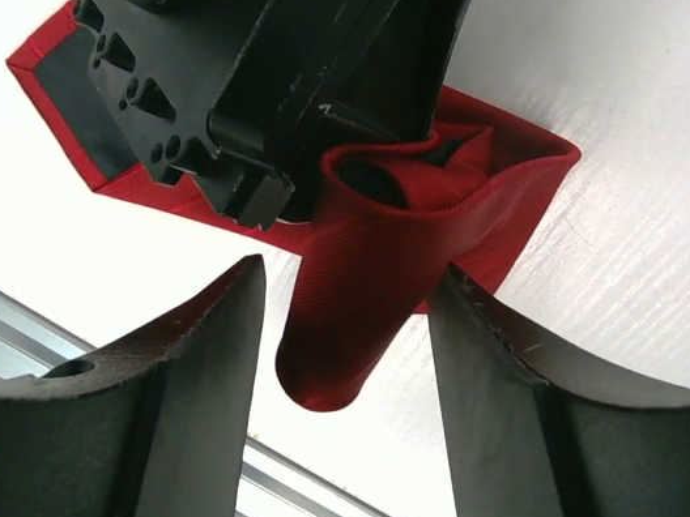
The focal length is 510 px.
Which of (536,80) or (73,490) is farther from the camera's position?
(536,80)

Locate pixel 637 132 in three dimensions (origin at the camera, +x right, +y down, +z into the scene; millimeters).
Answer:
(103, -45, 177)

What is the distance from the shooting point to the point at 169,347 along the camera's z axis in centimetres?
9.1

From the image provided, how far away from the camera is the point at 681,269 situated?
188 mm

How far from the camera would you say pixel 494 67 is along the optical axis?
17.8 cm

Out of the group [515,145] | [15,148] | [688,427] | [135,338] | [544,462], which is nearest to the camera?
[688,427]

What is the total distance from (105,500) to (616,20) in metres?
0.20

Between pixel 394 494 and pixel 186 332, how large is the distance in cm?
16.8

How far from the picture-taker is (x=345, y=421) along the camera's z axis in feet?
0.72

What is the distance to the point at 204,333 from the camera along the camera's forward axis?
100 millimetres

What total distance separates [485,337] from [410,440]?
0.441 ft

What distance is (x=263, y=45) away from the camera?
3.45 inches

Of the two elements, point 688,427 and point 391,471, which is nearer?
point 688,427

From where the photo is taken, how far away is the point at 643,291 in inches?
7.53

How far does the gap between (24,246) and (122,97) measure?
0.461 ft

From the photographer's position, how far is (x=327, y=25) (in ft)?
0.29

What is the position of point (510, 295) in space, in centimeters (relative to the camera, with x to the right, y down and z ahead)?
(6.4, 1.4, 19.8)
